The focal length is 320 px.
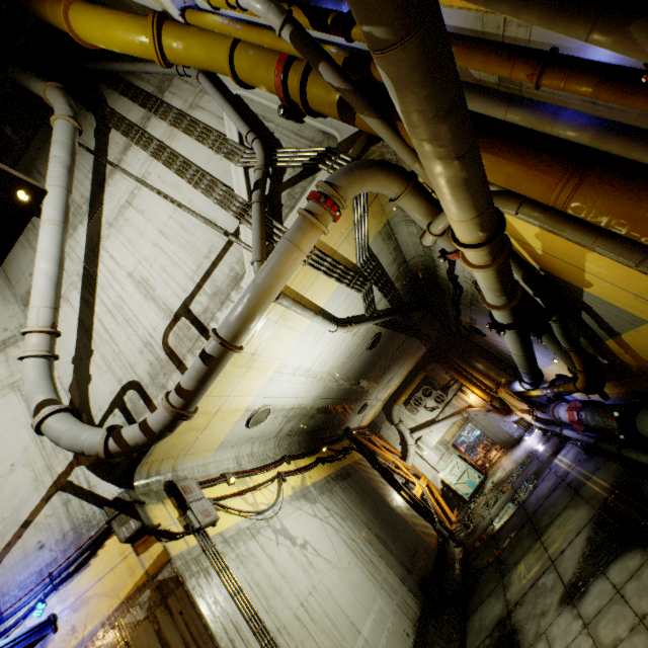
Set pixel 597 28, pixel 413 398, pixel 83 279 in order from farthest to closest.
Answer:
1. pixel 413 398
2. pixel 83 279
3. pixel 597 28

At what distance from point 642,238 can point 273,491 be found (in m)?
9.41

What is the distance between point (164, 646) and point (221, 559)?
4.71 feet

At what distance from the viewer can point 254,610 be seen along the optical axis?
231 inches

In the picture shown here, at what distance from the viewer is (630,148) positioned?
10.1 feet

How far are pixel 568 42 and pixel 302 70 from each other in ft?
12.9

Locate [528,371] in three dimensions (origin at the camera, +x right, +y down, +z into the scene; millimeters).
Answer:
(5559, 1283, 8828)

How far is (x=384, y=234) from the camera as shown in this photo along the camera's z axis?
8.23 m

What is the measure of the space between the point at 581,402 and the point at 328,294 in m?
8.47

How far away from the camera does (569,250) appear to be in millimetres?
5000

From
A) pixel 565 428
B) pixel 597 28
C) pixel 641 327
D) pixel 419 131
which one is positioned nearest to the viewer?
pixel 597 28

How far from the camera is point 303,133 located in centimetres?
648

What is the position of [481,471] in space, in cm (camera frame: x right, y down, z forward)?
(956, 894, 1967)

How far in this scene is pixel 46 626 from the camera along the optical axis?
199 inches

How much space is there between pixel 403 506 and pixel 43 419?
44.0 feet

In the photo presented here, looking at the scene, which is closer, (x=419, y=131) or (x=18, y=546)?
(x=419, y=131)

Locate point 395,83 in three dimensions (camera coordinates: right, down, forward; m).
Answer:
(0.53, -1.80, 2.42)

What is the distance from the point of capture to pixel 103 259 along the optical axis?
8.28 meters

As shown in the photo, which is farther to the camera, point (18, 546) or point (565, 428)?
point (565, 428)

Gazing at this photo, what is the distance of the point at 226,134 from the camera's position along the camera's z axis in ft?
24.3

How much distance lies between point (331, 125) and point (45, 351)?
729 centimetres

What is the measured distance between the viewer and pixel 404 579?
963 centimetres

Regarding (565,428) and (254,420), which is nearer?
(254,420)
